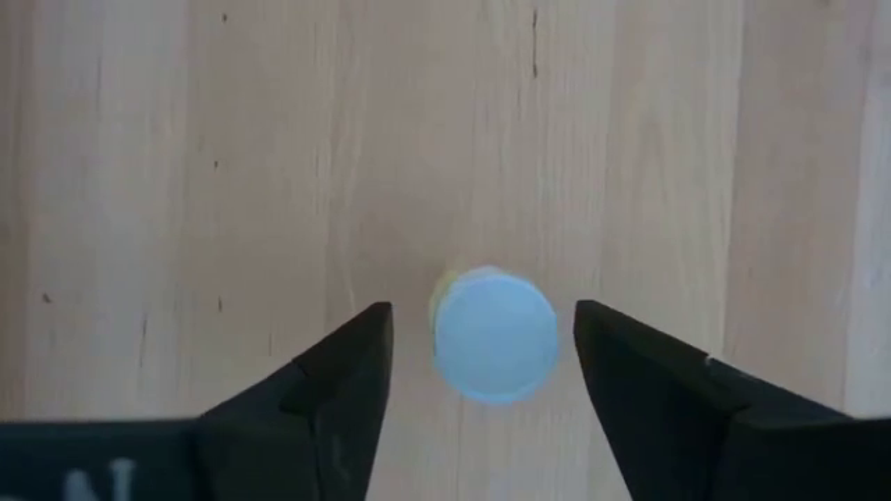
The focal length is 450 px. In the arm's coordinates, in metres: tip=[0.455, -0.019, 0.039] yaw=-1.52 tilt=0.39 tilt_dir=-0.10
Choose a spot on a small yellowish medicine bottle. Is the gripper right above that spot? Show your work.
Small yellowish medicine bottle: pixel (496, 334)
Going straight down, the gripper lands at: (486, 324)
Offset right in the picture ≈ -0.002 m
Offset up in the picture ≈ 0.001 m
Picture right, in the arm's axes = (cos(yaw), sin(yaw)) = (cos(-1.52), sin(-1.52)) = (0.051, -0.999)
Picture up, in the arm's axes = (-sin(yaw), cos(yaw)) = (0.999, 0.051)
Move = offset right * picture right + offset up * picture up = -0.002 * (0.051, -0.999) + 0.001 * (0.999, 0.051) = (0.001, 0.002) m
Goal = tip + move = (0.455, -0.019) + (0.001, 0.002) = (0.456, -0.017) m
Length of the move = sqrt(0.001^2 + 0.002^2) = 0.002 m
Lined up (within 0.02 m)? 0.002 < 0.02, so yes
